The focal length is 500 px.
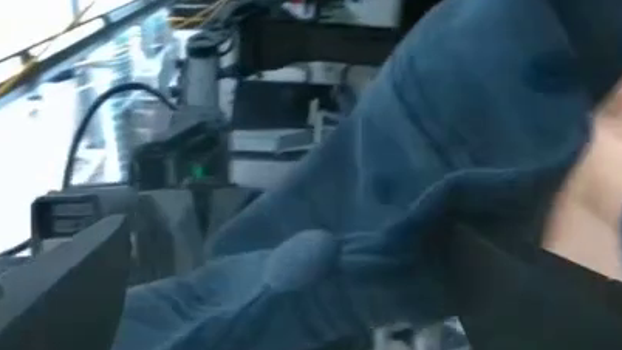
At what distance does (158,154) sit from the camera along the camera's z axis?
363 millimetres

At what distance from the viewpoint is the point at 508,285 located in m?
0.091

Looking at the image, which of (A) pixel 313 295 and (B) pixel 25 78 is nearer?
(A) pixel 313 295

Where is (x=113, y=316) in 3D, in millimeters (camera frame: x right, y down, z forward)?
(-38, 28, 94)

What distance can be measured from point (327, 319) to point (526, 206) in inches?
1.95

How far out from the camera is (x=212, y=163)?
15.36 inches

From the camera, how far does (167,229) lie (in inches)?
8.96

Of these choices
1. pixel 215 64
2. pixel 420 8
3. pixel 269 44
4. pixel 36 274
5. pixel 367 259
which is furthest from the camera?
pixel 420 8

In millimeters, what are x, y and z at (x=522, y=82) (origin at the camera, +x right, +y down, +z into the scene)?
(47, -21, 119)

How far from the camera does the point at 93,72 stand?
442.5cm

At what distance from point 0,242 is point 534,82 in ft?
12.763

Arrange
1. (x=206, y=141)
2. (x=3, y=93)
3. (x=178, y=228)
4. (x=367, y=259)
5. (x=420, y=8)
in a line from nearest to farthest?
(x=367, y=259) < (x=178, y=228) < (x=206, y=141) < (x=420, y=8) < (x=3, y=93)

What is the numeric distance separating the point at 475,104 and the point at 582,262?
586 mm

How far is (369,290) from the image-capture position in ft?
0.387

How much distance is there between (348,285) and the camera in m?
0.118

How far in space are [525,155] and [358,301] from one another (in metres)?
0.049

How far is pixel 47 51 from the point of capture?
8.020ft

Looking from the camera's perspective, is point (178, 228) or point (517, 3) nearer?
point (517, 3)

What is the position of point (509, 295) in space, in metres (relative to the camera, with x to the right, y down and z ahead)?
(0.033, 0.020, 0.091)

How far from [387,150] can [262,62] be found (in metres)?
0.494

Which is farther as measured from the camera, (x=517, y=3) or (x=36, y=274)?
(x=517, y=3)

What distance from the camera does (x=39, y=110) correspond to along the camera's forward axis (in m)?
3.720

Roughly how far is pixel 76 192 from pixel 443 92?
210 millimetres
